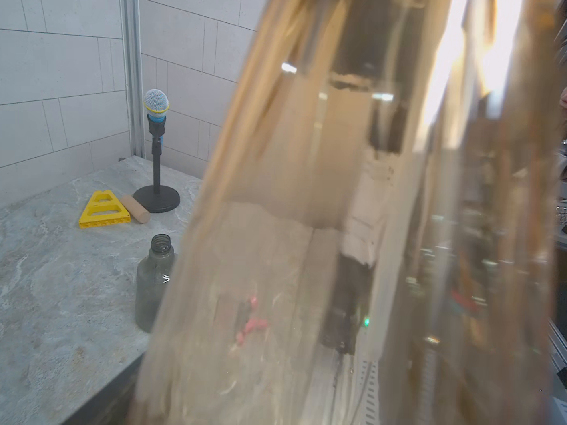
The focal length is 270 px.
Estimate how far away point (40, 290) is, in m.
0.442
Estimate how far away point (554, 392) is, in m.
0.518
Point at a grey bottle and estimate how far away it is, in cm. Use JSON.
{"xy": [153, 270], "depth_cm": 41.1}
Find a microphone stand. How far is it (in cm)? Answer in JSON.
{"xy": [156, 197], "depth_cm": 71.8}
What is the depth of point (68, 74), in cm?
65.3
